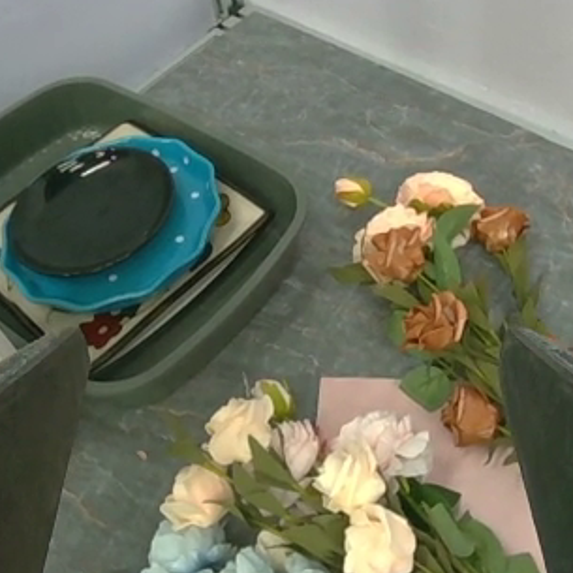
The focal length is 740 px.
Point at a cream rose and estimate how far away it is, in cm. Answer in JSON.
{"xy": [382, 543], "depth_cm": 40.1}
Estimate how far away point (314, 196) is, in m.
0.699
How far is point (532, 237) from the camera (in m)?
0.638
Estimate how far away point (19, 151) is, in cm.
75.5
